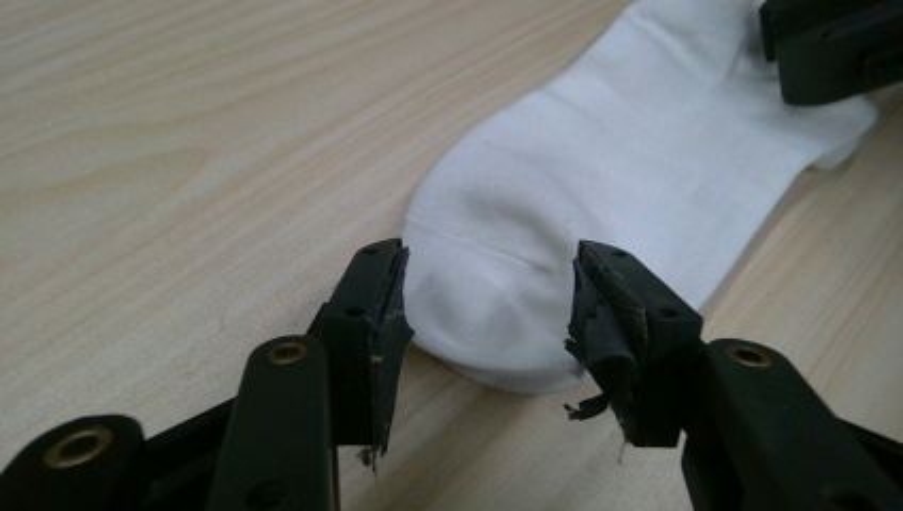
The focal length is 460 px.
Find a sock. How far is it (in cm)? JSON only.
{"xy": [644, 158], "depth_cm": 15.4}
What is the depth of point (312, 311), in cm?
11.8
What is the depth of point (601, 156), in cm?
14.9
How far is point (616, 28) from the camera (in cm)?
17.9
